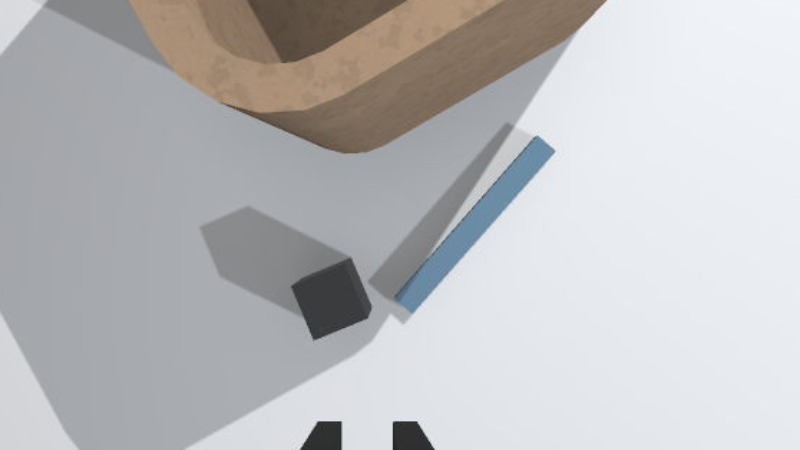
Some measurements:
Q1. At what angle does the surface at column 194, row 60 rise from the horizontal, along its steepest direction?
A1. 0°

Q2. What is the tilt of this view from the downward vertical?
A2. 4°

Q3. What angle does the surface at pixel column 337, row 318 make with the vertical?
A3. 90°

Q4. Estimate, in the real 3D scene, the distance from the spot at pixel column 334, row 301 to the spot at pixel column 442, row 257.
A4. 41 mm

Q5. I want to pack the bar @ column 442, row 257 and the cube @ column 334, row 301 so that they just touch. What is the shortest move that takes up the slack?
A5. 9 mm

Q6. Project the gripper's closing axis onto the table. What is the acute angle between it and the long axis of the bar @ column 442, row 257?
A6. 49°

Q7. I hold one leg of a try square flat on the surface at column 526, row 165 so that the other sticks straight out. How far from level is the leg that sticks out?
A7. 89°

